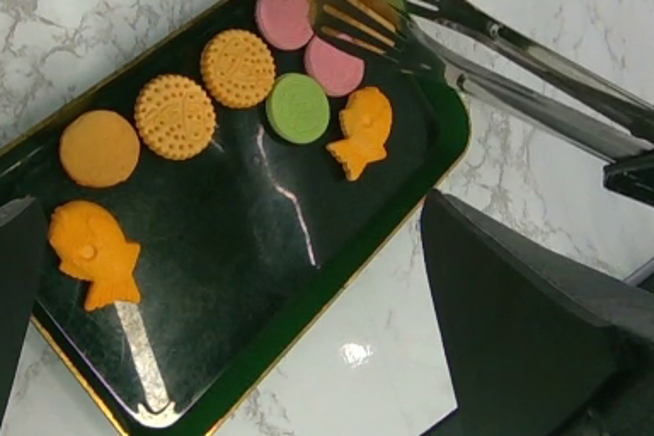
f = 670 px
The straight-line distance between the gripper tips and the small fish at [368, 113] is 300mm.
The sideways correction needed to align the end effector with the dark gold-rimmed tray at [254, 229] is 13mm to the right.
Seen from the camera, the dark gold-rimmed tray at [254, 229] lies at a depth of 399mm.
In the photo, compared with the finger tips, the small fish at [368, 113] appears higher.
